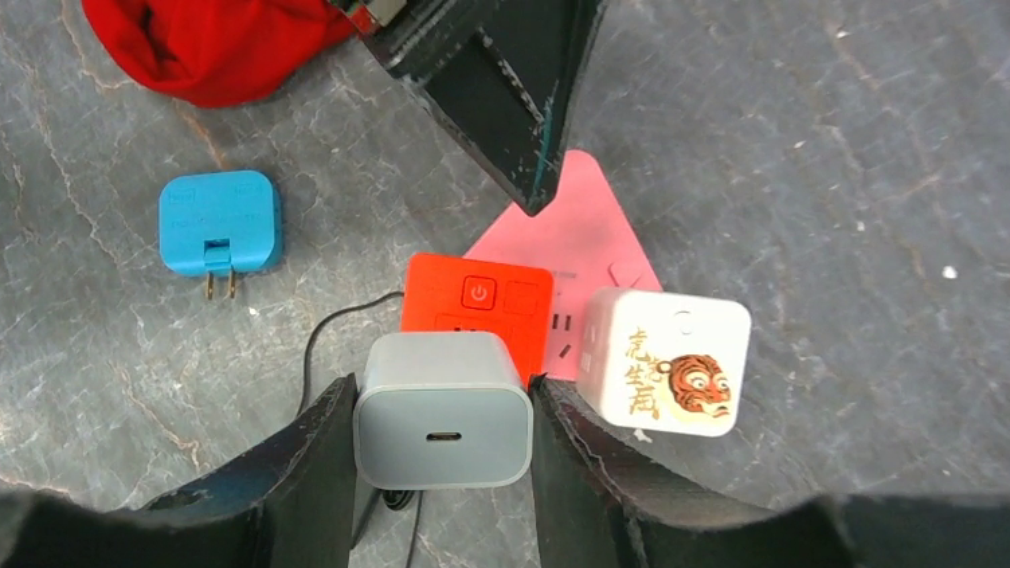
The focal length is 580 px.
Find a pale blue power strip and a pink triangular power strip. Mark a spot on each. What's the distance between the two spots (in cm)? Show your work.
Pale blue power strip: at (219, 207), depth ≈ 32.3 cm
Pink triangular power strip: at (579, 242), depth ≈ 29.3 cm
Gap across the image ≈ 19.6 cm
Depth gap = 32.3 − 29.3 = 3.0 cm
Distance = √(gap across the image² + depth gap²) = √(19.6² + 3.0²) = 19.8 cm
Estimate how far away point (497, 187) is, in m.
0.340
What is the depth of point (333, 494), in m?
0.106
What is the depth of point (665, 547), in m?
0.054
